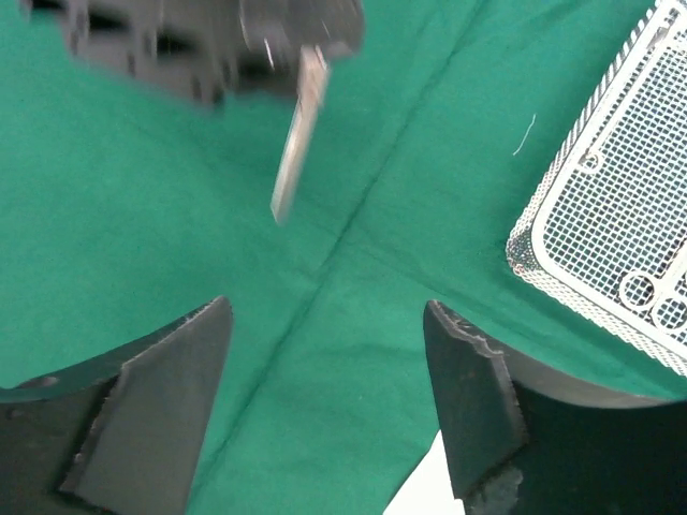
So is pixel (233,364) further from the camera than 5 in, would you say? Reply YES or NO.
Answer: YES
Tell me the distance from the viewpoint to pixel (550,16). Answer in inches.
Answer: 12.9 in
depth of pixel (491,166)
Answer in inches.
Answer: 12.5 in
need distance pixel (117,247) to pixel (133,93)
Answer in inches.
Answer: 5.0 in
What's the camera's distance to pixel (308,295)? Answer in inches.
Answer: 12.3 in
